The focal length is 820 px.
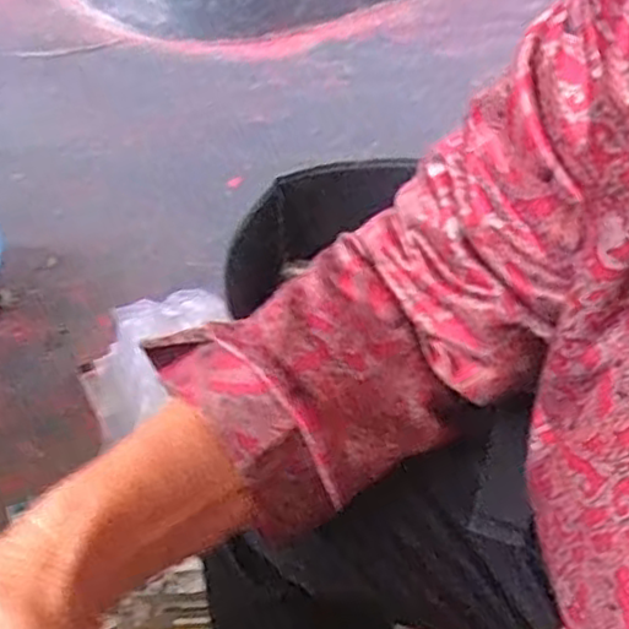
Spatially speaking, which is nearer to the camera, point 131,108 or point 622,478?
point 622,478

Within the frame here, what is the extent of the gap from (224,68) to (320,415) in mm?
1279

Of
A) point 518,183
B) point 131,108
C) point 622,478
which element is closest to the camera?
point 622,478

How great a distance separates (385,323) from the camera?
32.9cm

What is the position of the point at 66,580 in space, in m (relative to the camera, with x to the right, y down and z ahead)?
(-0.075, 0.081, 0.244)

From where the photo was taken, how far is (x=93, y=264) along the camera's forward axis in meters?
1.119

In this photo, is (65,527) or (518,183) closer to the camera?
(65,527)

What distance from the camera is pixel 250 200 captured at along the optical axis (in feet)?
3.958

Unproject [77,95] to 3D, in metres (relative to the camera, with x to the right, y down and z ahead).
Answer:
(-0.398, -0.365, 1.414)

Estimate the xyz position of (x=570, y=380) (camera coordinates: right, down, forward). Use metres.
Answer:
(0.085, 0.022, 0.273)

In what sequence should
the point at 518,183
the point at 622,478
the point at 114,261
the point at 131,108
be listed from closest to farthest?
1. the point at 622,478
2. the point at 518,183
3. the point at 114,261
4. the point at 131,108

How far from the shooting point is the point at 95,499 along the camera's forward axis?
0.852 ft

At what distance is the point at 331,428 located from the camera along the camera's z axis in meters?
0.309

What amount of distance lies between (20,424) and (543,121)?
80.5 cm

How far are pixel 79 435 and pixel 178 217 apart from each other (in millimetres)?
373

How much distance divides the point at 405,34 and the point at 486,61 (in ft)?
0.579

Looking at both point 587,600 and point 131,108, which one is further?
point 131,108

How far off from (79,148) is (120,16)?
0.436 metres

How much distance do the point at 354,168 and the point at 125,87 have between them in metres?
0.612

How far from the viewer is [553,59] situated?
0.267m

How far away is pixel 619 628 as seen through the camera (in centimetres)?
25.3

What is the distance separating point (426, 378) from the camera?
0.332 metres

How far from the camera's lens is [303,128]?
137.7 centimetres
